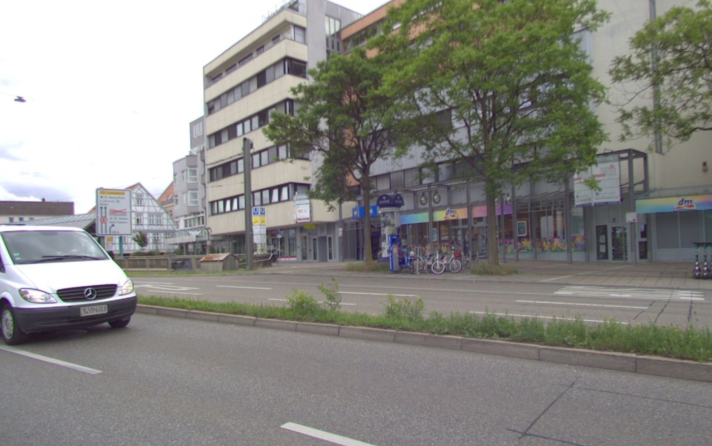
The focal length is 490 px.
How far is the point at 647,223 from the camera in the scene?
26963 mm

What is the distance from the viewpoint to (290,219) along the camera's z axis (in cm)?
4493

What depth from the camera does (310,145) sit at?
2640cm

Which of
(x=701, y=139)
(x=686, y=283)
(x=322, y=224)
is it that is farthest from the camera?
(x=322, y=224)

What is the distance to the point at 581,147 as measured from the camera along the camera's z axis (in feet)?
75.4

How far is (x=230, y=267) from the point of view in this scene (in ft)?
100

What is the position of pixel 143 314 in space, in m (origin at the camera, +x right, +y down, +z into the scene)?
(-4.56, 1.90, 10.45)

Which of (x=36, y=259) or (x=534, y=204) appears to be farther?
(x=534, y=204)

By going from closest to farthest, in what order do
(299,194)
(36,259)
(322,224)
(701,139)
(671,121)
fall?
(36,259) → (671,121) → (701,139) → (322,224) → (299,194)

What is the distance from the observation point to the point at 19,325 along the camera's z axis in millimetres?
7838

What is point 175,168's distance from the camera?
6798cm

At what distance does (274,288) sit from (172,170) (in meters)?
54.6

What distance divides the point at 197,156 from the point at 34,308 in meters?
57.5

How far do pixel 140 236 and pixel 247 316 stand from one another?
6404cm

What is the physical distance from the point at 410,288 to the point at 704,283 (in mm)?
9996

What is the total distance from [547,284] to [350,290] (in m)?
7.34

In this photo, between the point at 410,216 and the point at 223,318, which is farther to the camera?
the point at 410,216

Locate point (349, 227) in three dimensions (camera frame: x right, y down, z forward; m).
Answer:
(-0.58, 0.41, 42.12)

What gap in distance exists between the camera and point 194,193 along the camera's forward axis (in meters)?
64.4

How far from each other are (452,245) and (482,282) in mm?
17208

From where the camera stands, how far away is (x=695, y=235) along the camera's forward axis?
85.4 feet

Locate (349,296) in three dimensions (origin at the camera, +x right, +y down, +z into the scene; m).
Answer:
(-0.22, 2.24, 15.17)

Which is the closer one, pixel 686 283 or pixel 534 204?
pixel 686 283
